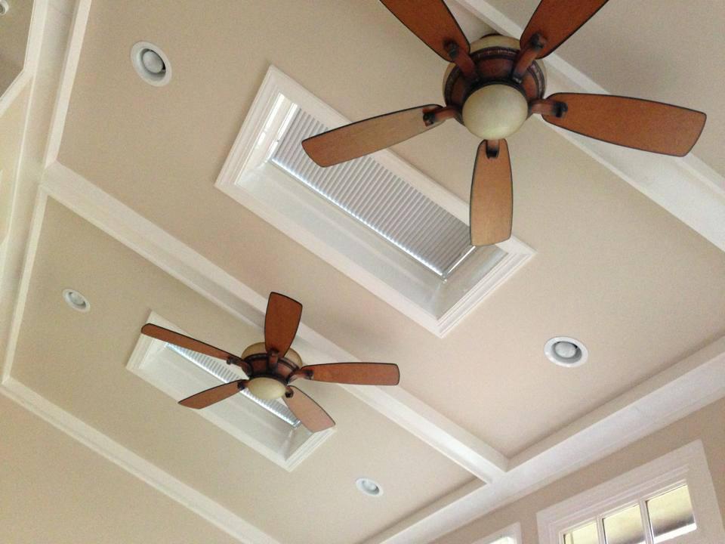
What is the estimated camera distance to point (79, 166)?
3396 mm

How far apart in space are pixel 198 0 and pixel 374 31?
2.30 feet

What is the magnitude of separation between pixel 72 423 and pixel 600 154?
4592 millimetres

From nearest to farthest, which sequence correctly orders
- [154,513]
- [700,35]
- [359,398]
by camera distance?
[700,35]
[359,398]
[154,513]

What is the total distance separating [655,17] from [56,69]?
245cm

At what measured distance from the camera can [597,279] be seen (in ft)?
8.95

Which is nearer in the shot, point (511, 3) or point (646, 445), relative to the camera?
point (511, 3)

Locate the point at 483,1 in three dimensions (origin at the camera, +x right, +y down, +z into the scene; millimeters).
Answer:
(384, -858, 2133)

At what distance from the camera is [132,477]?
17.7 ft

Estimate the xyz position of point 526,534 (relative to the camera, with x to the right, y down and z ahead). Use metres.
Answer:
(0.88, 1.42, 3.63)

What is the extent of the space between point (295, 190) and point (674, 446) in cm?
206

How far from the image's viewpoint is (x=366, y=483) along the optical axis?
4320 mm

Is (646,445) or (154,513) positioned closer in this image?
(646,445)

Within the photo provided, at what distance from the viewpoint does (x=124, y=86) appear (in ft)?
9.73

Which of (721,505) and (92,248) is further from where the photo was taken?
(92,248)

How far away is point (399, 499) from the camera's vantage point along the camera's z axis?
4.31m

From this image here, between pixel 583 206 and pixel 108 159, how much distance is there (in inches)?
87.6

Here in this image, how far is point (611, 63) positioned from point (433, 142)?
0.72 m

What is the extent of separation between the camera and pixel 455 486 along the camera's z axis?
4031 mm

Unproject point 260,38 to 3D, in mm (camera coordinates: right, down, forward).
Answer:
(-394, -897, 2592)

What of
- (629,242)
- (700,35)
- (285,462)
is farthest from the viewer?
(285,462)

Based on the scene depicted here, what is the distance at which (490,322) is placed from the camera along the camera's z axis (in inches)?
121

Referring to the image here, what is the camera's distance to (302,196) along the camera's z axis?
3184 millimetres
